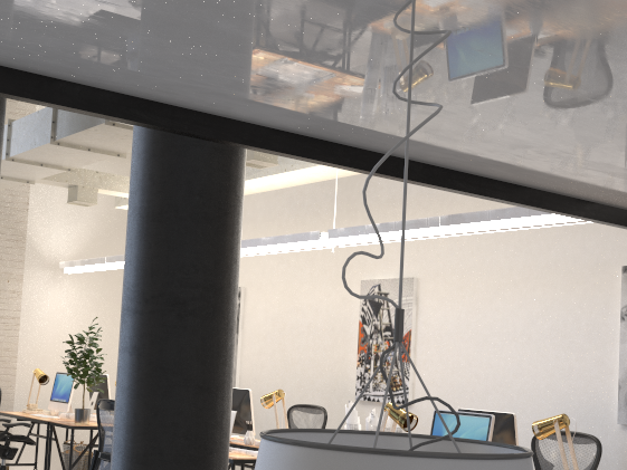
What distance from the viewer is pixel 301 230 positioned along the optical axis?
10.8 m

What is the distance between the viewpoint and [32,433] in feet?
34.6

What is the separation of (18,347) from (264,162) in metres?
5.49

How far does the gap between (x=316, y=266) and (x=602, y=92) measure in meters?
7.57

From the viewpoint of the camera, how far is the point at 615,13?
7.89 feet

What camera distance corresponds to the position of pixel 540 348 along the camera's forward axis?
26.8ft

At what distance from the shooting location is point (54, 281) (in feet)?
39.0

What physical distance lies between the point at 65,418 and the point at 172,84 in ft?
25.4

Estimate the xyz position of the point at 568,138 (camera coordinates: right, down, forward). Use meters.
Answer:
(0.90, -0.34, 3.62)

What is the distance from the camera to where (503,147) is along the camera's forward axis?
12.4 feet

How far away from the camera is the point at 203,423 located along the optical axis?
4.21 m

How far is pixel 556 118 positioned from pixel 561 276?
16.3 ft

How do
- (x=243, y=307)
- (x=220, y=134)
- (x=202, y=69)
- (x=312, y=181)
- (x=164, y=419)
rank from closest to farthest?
1. (x=202, y=69)
2. (x=220, y=134)
3. (x=164, y=419)
4. (x=312, y=181)
5. (x=243, y=307)

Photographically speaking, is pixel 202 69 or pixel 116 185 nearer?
pixel 202 69

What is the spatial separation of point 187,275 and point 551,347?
4614mm

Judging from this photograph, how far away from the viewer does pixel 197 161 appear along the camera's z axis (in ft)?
14.2

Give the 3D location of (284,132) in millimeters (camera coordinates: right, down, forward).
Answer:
(-109, -376, 3661)

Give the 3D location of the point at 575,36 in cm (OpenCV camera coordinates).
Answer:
(65, -49, 256)

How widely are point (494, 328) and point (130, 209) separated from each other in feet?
16.0

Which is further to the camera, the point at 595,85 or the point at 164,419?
the point at 164,419

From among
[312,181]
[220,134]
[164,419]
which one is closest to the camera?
[220,134]

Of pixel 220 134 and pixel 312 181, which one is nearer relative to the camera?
pixel 220 134

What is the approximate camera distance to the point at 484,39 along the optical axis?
8.56 feet
